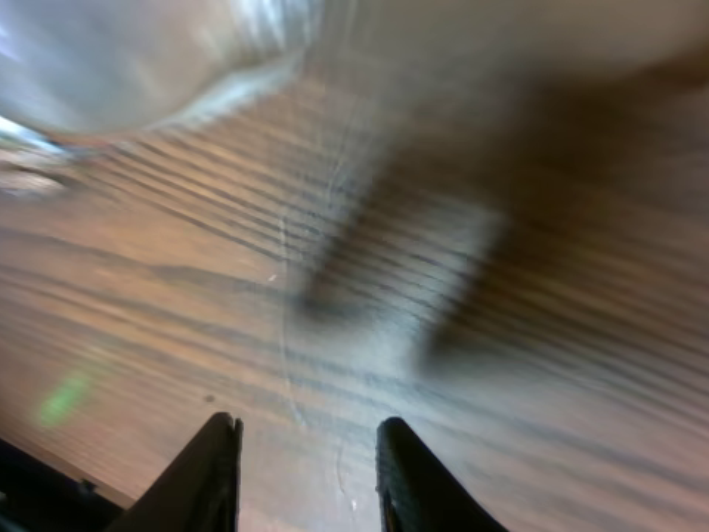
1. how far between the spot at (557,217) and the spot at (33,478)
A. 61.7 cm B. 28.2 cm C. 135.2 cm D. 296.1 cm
B.
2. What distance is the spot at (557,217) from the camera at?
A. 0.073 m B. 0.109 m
A.
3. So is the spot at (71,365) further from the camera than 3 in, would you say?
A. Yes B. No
A.
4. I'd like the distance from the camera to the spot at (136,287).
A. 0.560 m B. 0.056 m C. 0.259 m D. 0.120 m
D.
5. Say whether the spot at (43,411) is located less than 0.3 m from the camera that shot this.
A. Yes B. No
A.
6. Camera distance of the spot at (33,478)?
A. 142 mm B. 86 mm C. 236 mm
C.
